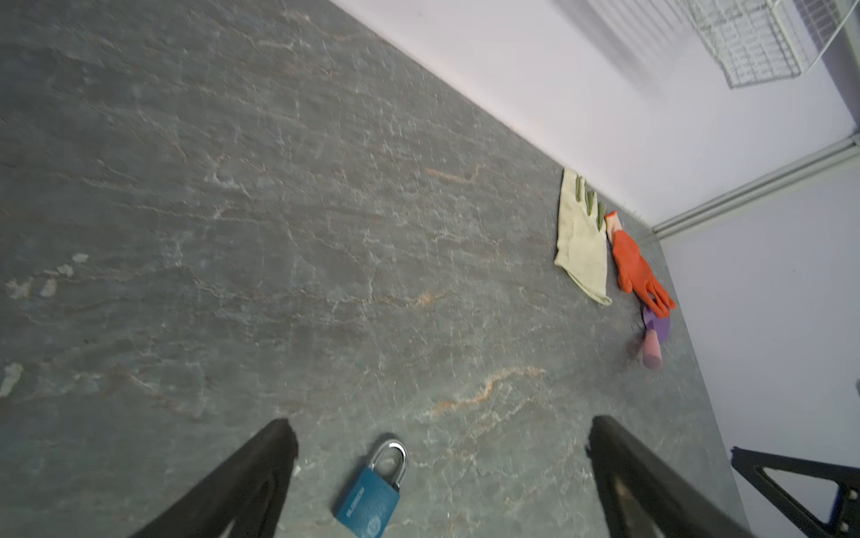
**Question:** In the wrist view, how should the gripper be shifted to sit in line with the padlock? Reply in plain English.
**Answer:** Move 1.9 in left and 6.1 in down.

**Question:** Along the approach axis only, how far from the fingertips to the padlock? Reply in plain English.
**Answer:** The padlock is 2.3 in ahead.

